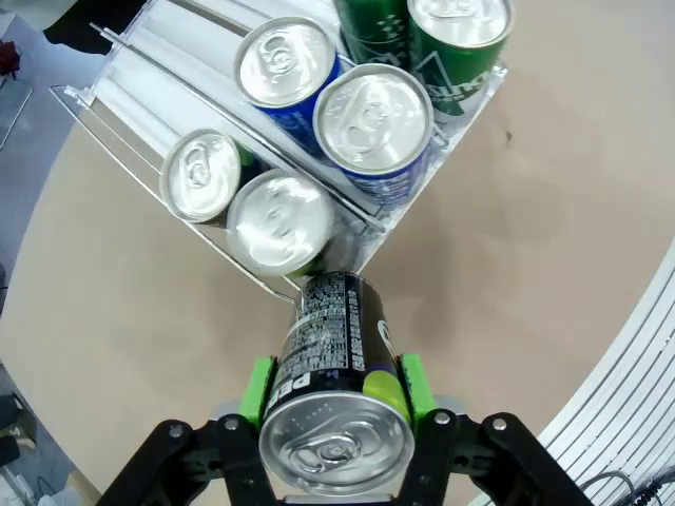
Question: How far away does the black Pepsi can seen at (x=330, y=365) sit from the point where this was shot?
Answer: 11.5 cm

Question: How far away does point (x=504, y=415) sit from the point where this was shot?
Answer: 10.1 cm

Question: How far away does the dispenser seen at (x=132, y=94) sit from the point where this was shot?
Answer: 33.6 cm

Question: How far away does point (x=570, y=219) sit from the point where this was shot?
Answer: 27.3 cm

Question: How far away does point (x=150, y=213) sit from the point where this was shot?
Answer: 33.9 cm

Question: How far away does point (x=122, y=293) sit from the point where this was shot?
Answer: 34.9 cm

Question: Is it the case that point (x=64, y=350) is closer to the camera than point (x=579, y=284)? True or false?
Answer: false

